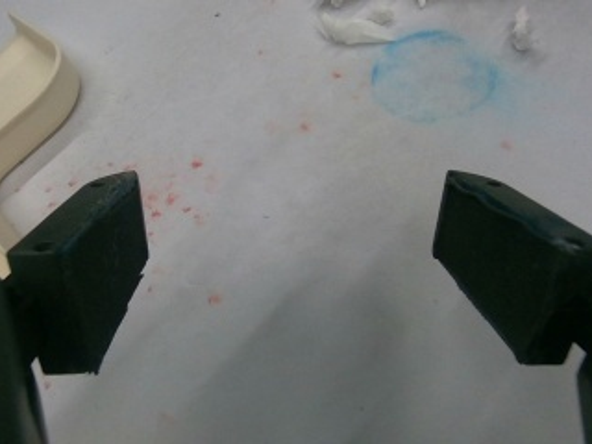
Need depth of the scraps seen at column 354, row 28 from the camera. Around 0.180m.
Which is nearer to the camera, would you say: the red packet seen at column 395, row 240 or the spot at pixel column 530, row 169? This photo doesn't show any red packet.
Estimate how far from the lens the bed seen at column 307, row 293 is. I can't answer that: there isn't a bed in the photo.
Camera-to-spot at pixel column 311, row 45 range? Looks like 0.182m.
What's the depth to the spot at pixel column 304, row 54? It's 0.180m away.
